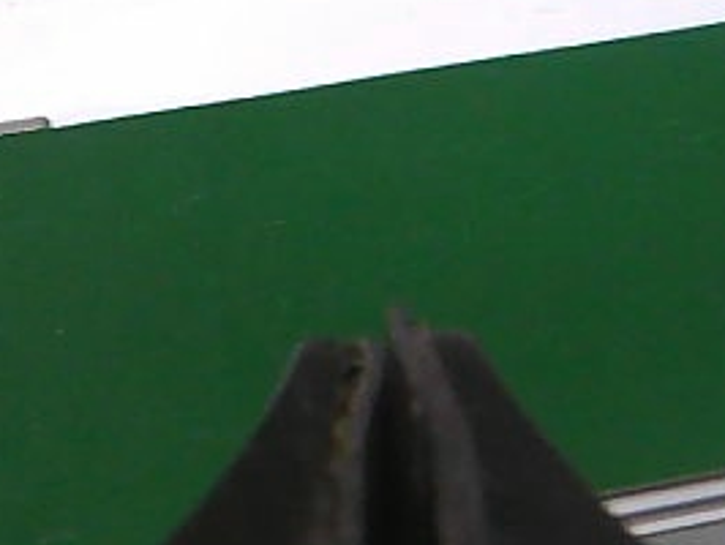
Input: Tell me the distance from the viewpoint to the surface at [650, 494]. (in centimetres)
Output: 32.1
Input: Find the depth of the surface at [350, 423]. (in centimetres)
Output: 10.0
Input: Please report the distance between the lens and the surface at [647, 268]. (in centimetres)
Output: 35.8
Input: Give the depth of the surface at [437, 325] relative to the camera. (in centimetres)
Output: 35.1
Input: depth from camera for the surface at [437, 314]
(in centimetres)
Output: 35.2
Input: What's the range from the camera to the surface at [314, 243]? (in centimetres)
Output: 36.7
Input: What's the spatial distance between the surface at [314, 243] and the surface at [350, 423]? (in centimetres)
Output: 26.9
